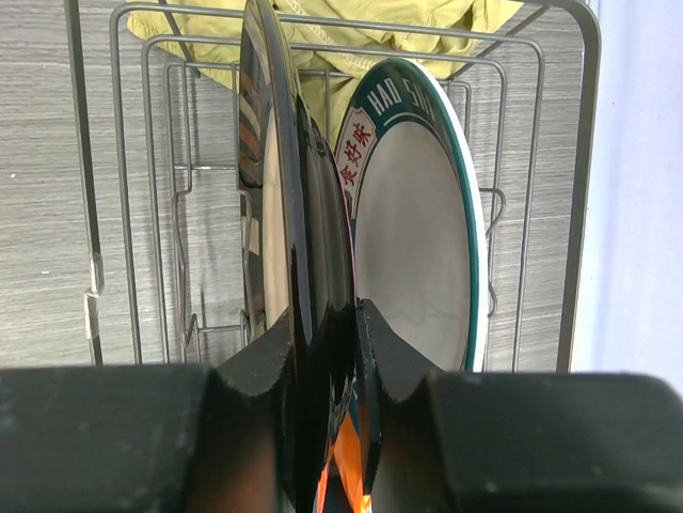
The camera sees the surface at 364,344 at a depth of 3.9 inches.
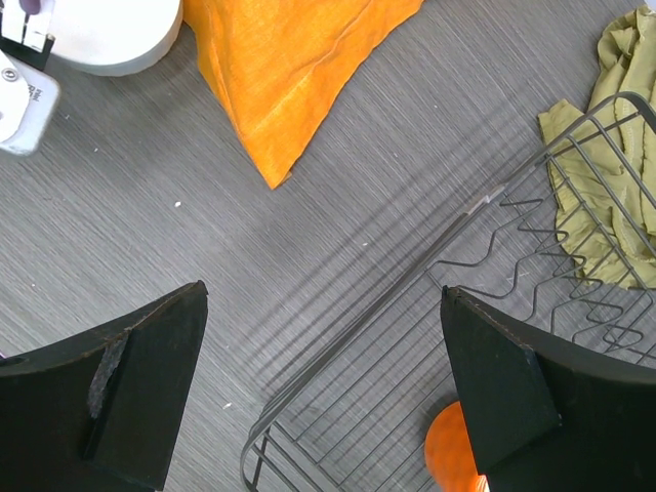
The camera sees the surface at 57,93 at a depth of 7.4 inches.
